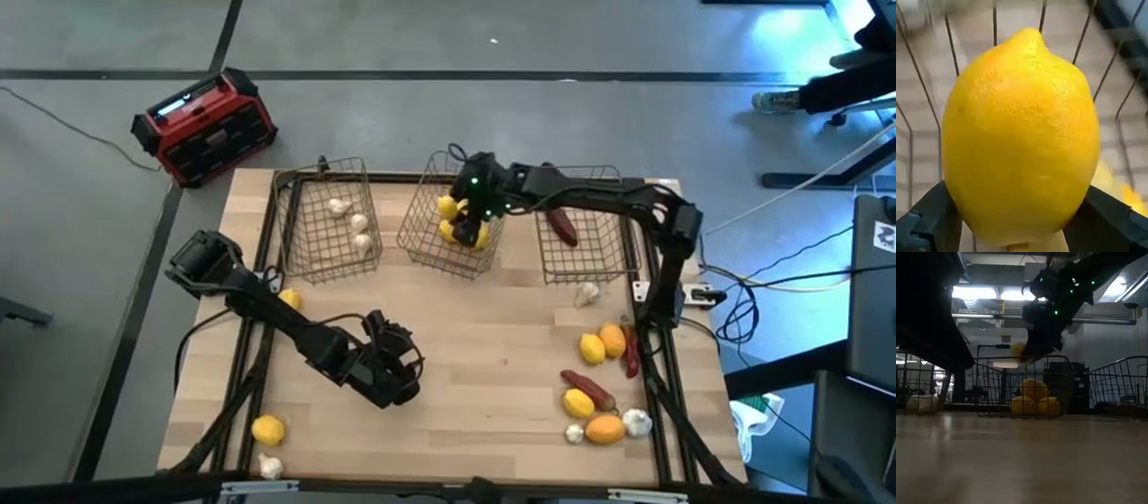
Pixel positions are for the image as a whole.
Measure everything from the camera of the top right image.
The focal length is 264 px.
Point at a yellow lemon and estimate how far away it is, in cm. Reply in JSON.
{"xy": [1021, 134], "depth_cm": 6.8}
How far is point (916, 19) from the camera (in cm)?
30.2
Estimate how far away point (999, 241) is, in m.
0.087
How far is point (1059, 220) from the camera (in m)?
0.078
